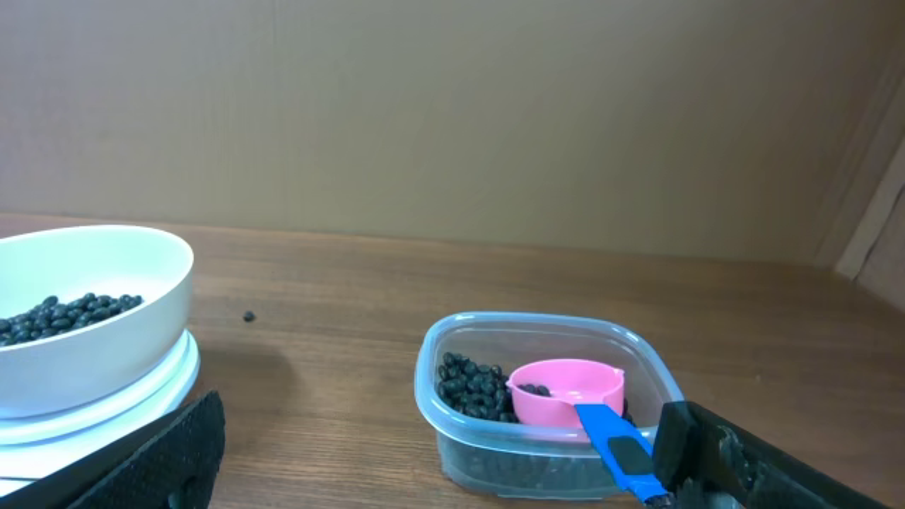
- how far is the blue handle at pixel <611, 431> away from the gripper tips
In m, please. A rough figure will do.
- roughly 0.17 m
- fingertips to the round white bowl at pixel <64, 369>, forward component along the tool axis only (m)? A rough figure will do.
- Something like 0.13 m.
- gripper pushed 0.4 m where it points... still short of the pink scoop at pixel <583, 381>? Return a boolean.
- false
